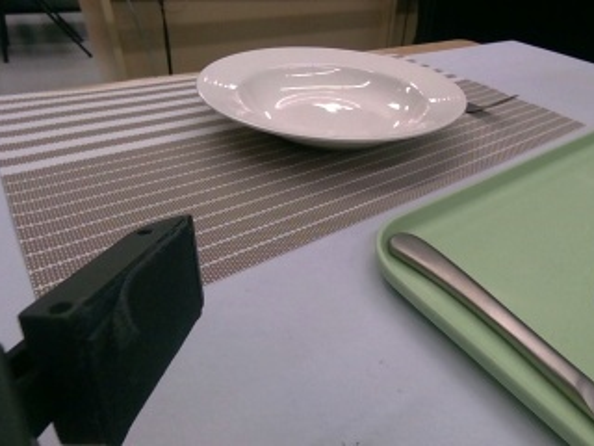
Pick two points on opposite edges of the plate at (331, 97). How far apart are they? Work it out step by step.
True size: about 19.9 cm
Edge pixels: (196, 87), (463, 109)
Size in pixels = sqrt((463 - 196)^2 + (109 - 87)^2) = 268 px
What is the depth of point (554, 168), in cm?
31.1
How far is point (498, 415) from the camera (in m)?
0.15
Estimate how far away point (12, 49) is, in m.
2.60
